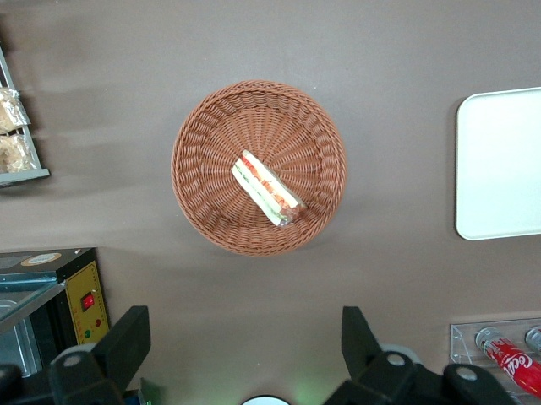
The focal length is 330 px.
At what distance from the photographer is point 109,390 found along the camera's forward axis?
0.282ft

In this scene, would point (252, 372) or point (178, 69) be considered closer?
point (178, 69)

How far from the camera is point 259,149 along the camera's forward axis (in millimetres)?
575

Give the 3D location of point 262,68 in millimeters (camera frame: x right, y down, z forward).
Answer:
(-18, -238, 562)

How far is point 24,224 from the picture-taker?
2.060 ft

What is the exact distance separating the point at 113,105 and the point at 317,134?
14.30 inches

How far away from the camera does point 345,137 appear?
58.5 centimetres

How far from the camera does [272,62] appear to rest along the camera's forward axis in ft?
1.837

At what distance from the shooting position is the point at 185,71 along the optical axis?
565 mm

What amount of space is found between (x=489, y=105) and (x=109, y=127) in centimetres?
67.3

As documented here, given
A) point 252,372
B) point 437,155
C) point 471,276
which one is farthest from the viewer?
point 252,372

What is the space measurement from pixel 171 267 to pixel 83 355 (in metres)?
0.555

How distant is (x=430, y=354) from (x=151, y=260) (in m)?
0.600

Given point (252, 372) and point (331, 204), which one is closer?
point (331, 204)

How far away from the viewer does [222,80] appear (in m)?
0.567

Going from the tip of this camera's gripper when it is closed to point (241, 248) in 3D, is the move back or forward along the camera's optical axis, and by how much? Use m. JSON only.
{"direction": "forward", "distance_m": 0.412}

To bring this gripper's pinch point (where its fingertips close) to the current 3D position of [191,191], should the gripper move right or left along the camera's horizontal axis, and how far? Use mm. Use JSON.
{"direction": "left", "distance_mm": 130}

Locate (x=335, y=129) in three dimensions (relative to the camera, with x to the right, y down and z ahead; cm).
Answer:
(10.0, -12.4, 52.4)

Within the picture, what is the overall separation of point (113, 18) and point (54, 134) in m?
0.231

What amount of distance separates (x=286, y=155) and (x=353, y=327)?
0.471 m

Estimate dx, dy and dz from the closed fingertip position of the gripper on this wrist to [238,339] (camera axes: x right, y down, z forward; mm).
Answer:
(-58, 221, 510)

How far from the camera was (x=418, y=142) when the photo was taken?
0.585 metres

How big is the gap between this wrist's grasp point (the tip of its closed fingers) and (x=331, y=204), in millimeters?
409

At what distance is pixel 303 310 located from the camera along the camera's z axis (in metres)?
0.658

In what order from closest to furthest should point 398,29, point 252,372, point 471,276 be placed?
point 398,29, point 471,276, point 252,372

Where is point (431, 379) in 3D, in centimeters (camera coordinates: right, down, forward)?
(5.0, 5.4, 10.2)
